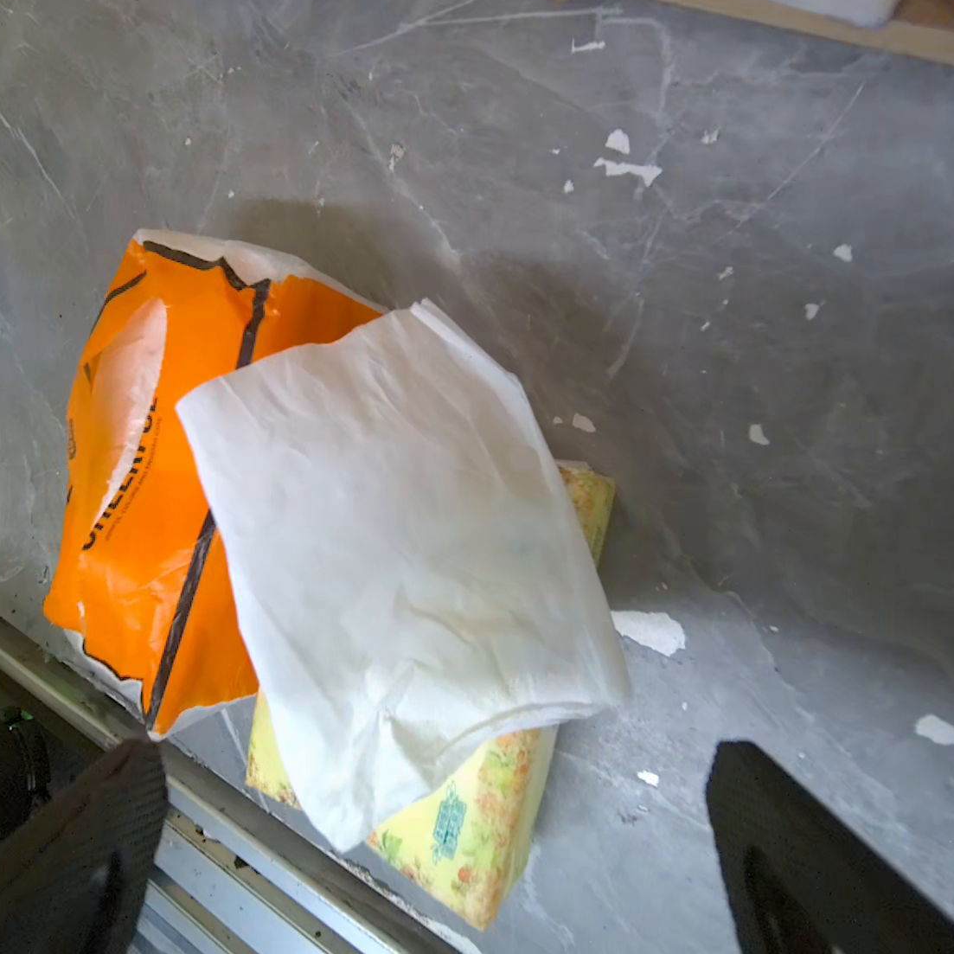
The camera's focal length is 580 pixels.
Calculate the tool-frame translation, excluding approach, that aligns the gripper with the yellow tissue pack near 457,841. 0.7 centimeters to the right, 7.4 centimeters down
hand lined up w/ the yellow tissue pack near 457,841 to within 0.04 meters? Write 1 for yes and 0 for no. 0
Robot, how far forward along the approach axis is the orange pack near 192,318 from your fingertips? 13.0 centimeters
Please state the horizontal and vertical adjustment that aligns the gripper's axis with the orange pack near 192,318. 8.1 centimeters to the left, 3.4 centimeters up
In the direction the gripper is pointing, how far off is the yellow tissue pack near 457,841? 3.4 centimeters
